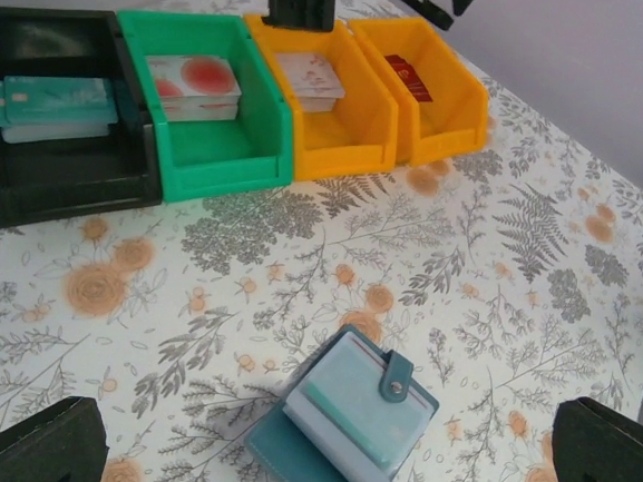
> Figure out whether the spot at (93, 345) or the spot at (529, 439) is nearer the camera.
(A) the spot at (529, 439)
(B) the spot at (93, 345)
B
> Check: the spot at (574, 289) nearer than 80 centimetres to camera?
(A) Yes
(B) No
A
> I'd like the distance from the camera to the spot at (558, 203).
(A) 62.2 centimetres
(B) 31.8 centimetres
A
> What is the distance between the camera and the spot at (623, 66)?
(A) 126.6 centimetres
(B) 69.8 centimetres
B
> how far away is the spot at (5, 453) from the camera in this shot
(A) 6.7 centimetres
(B) 14.8 centimetres
A
> Need depth of the spot at (506, 70) from the camera.
(A) 79.6 centimetres
(B) 139.4 centimetres
(C) 244.0 centimetres
A
